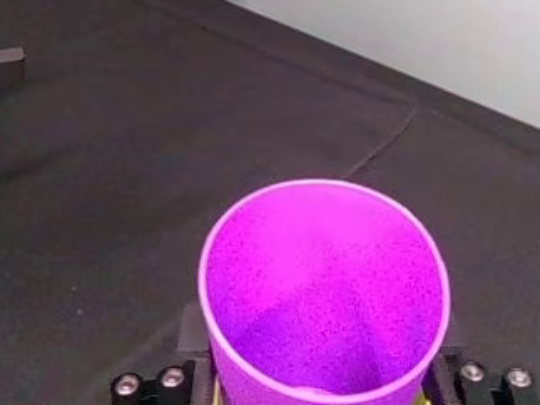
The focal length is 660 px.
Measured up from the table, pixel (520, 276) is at 0.0 centimeters.
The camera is 25.7 centimeters above the table.
